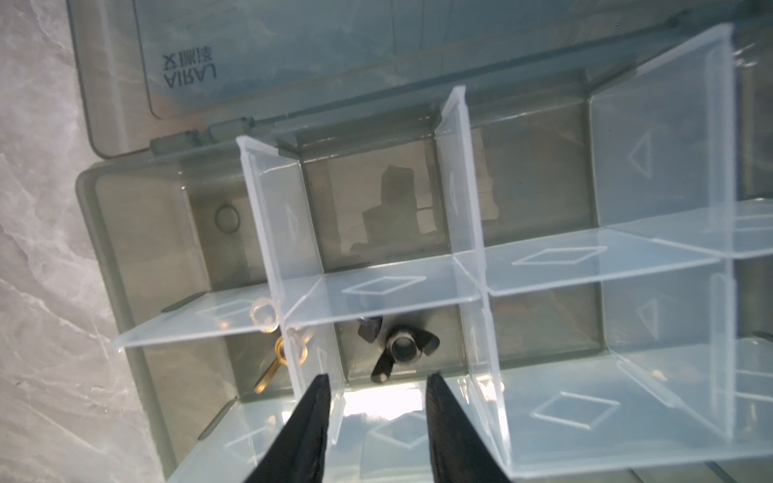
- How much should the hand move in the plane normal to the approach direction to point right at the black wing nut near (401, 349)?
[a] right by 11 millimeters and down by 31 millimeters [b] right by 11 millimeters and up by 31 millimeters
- a
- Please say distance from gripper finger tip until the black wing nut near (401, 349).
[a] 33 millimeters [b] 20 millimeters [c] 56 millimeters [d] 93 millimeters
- c
